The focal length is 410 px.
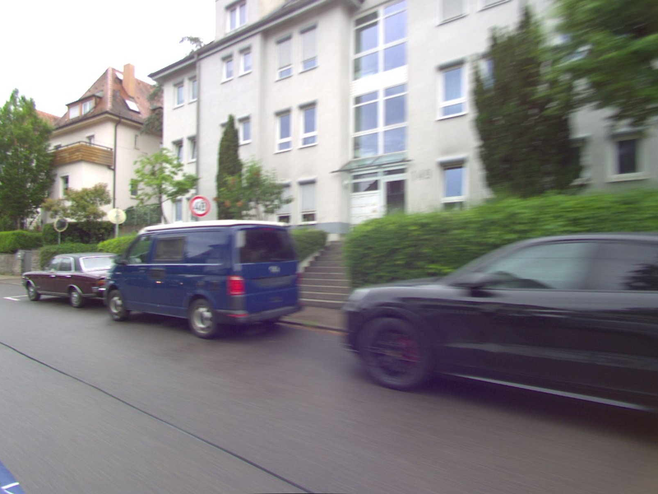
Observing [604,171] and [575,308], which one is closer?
[575,308]

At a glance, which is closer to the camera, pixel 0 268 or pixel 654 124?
pixel 654 124

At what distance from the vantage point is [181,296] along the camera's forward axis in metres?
7.16

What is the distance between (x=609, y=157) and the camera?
985 centimetres

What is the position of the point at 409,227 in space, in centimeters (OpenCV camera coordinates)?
(163, -39, 849)

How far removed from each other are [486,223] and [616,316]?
14.5ft

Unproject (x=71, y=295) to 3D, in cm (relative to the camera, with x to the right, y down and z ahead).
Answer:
(-702, 127, 1073)

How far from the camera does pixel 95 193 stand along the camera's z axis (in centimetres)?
2122

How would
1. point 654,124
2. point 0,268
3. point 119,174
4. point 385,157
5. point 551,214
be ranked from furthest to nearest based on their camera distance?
point 119,174
point 0,268
point 385,157
point 654,124
point 551,214

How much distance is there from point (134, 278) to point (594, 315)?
7.57 m

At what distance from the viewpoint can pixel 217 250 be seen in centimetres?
675

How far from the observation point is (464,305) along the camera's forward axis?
4053mm

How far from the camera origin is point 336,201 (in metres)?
14.3

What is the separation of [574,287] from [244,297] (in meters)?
4.54

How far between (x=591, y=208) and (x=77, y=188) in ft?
88.2

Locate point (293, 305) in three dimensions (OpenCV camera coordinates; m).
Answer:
(-0.66, 1.05, 7.56)

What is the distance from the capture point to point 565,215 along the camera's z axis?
6909 mm

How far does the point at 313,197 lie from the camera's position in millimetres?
14927

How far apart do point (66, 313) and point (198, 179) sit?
7.35 m

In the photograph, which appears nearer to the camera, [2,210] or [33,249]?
[33,249]

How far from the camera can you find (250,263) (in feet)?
22.0

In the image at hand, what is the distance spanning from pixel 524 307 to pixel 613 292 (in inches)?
25.7

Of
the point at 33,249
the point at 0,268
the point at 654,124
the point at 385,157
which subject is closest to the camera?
the point at 654,124
